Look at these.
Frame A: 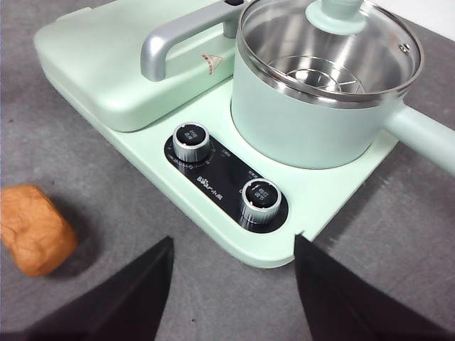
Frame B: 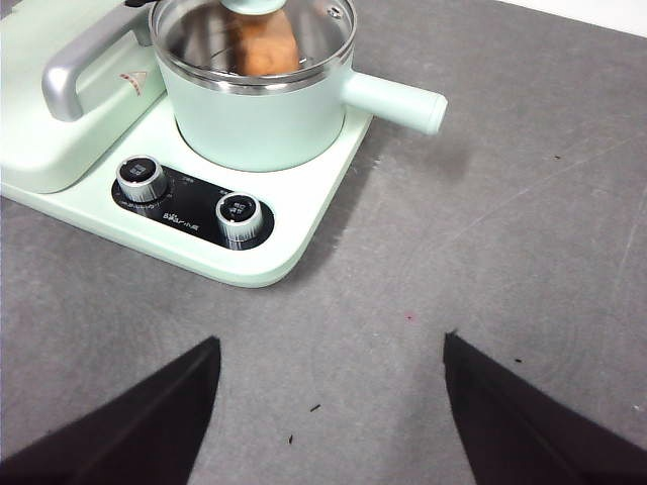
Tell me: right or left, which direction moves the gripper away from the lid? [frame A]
Left

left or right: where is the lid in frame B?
Left

